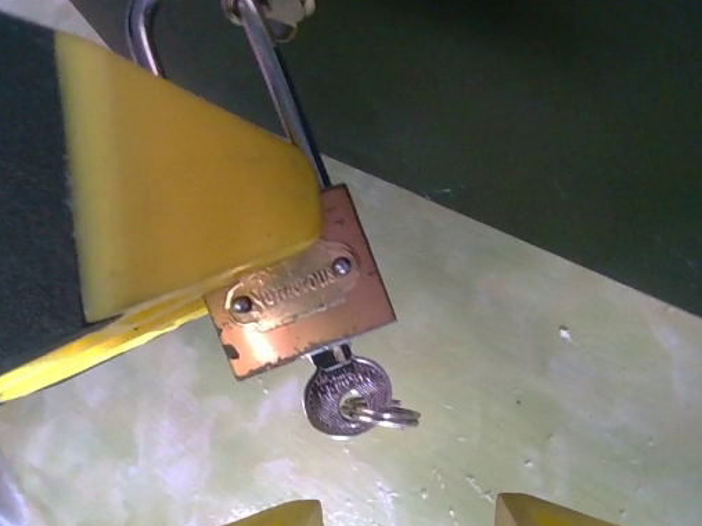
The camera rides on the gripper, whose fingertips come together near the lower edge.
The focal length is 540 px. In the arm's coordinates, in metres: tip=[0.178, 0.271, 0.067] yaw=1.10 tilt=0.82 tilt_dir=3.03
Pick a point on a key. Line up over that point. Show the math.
Key: at (349, 396)
Where the gripper would land: (483, 511)
Offset right in the image ≈ -0.009 m
Offset up in the image ≈ 0.022 m
Image right, in the arm's axes = (cos(yaw), sin(yaw)) = (cos(1.10), sin(1.10)) = (0.454, 0.891)
Image up, in the arm's axes = (-sin(yaw), cos(yaw)) = (-0.891, 0.454)
Move = offset right × image right + offset up × image up = -0.009 × (0.454, 0.891) + 0.022 × (-0.891, 0.454) = (-0.024, 0.002) m
New position = tip + move = (0.178, 0.271) + (-0.024, 0.002) = (0.154, 0.273) m
Distance to move = √((-0.024)² + 0.002²) = 0.024 m
Lined up already (within 0.02 m)? 0.024 ≥ 0.02, so no
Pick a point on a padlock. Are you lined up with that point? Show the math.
Padlock: at (305, 305)
Where the gripper would land: (483, 511)
Offset right in the image ≈ -0.010 m
Offset up in the image ≈ 0.035 m
Image right, in the arm's axes = (cos(yaw), sin(yaw)) = (cos(1.10), sin(1.10)) = (0.454, 0.891)
Image up, in the arm's axes = (-sin(yaw), cos(yaw)) = (-0.891, 0.454)
Move = offset right × image right + offset up × image up = -0.010 × (0.454, 0.891) + 0.035 × (-0.891, 0.454) = (-0.036, 0.007) m
New position = tip + move = (0.178, 0.271) + (-0.036, 0.007) = (0.142, 0.278) m
Distance to move = √((-0.036)² + 0.007²) = 0.037 m
Lined up (within 0.02 m)? 0.037 ≥ 0.02, so no
